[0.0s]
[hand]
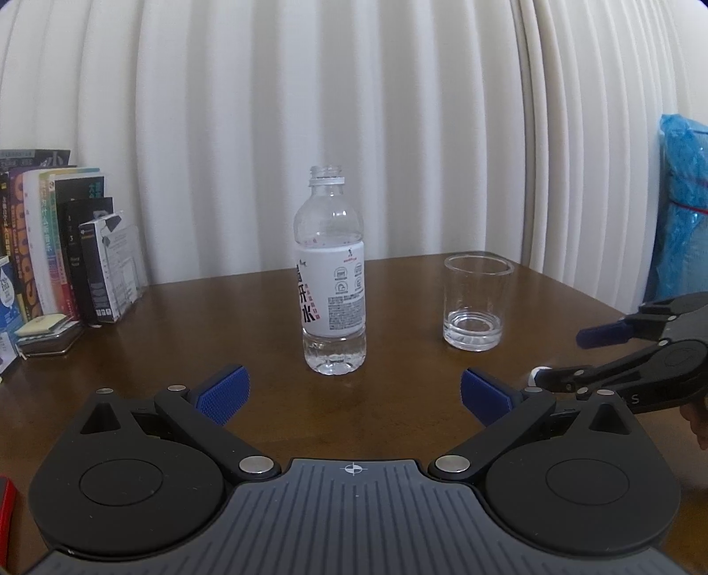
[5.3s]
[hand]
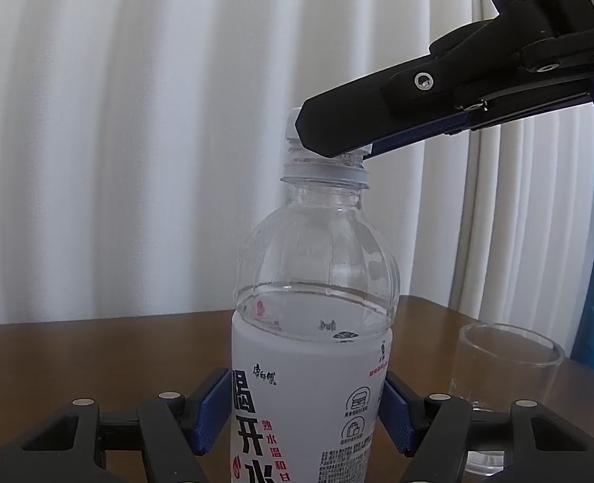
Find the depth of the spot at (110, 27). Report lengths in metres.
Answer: 0.410
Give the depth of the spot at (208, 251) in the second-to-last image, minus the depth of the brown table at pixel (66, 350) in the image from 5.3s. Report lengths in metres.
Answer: 0.251
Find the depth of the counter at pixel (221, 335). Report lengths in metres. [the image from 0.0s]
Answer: 0.374
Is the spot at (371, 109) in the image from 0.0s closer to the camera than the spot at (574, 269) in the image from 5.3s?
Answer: Yes.
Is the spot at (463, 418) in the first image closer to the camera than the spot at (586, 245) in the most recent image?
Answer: Yes.
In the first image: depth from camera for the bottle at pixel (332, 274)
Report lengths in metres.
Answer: 0.262
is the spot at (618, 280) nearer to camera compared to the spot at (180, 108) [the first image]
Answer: No.
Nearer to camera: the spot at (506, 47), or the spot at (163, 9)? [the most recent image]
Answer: spot at (506, 47)
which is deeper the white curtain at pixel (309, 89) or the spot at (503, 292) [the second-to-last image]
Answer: white curtain at pixel (309, 89)
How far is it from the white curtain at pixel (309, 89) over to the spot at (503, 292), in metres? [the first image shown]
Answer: 0.496
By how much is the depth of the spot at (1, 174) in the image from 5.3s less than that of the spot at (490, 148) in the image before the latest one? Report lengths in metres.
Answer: 0.301
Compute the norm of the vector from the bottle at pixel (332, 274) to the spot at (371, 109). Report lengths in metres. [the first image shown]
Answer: 0.475
